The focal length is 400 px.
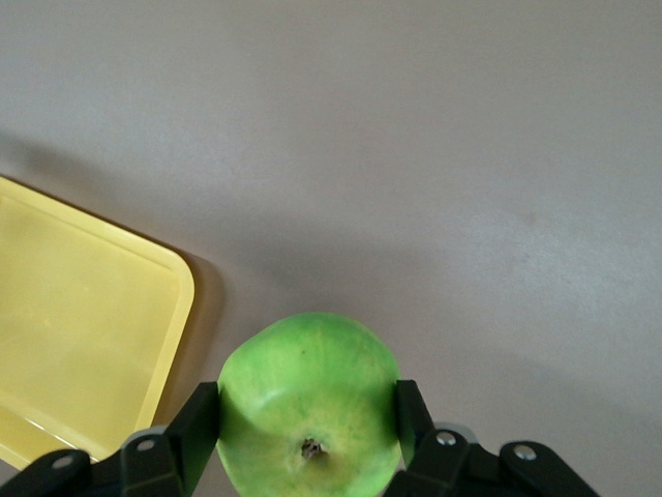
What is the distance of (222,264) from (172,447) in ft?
0.895

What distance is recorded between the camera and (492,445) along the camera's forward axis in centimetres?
32.4

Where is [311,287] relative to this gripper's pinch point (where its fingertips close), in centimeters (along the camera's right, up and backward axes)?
(-0.8, 2.7, -19.4)

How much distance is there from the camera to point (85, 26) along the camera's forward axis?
16.13 inches

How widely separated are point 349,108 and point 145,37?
22.3cm

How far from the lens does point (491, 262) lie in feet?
1.059

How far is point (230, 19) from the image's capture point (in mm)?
373

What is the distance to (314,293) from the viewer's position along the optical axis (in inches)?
14.06

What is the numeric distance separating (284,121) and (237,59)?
78 millimetres

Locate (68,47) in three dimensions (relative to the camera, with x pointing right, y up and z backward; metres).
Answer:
(-0.277, 0.212, -0.415)

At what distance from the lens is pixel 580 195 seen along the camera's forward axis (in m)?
0.307

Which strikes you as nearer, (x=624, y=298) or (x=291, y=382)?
(x=291, y=382)

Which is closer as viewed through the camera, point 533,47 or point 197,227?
point 533,47

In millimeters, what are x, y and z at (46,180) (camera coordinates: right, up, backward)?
(-307, 74, -423)

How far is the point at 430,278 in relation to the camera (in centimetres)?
33.4

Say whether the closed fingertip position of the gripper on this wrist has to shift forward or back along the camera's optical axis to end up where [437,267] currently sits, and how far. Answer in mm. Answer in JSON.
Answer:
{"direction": "forward", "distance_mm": 169}

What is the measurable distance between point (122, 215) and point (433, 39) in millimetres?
336

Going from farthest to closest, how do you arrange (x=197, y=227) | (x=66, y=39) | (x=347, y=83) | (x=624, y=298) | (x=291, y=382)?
(x=66, y=39), (x=197, y=227), (x=347, y=83), (x=624, y=298), (x=291, y=382)

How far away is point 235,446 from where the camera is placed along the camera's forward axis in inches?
5.61

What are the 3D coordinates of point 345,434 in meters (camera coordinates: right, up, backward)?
(0.004, -0.063, -0.137)

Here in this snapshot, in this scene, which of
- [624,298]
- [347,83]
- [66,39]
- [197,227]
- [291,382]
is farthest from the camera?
[66,39]

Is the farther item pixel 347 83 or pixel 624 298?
pixel 347 83

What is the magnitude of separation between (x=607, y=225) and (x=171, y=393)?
1.350 ft

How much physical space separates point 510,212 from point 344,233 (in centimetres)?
13.6

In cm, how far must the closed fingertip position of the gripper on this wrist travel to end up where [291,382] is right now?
2.7

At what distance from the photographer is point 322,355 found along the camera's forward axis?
0.483 feet

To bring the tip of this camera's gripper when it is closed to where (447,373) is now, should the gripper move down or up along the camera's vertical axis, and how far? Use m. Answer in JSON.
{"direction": "down", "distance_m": 0.042}
